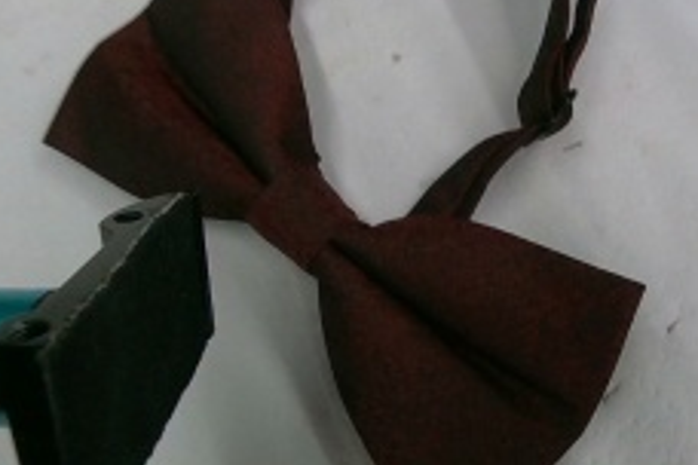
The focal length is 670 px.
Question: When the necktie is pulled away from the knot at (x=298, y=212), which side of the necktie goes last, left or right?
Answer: left

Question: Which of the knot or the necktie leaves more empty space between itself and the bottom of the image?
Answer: the knot

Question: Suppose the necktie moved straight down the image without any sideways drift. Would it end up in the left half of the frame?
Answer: no

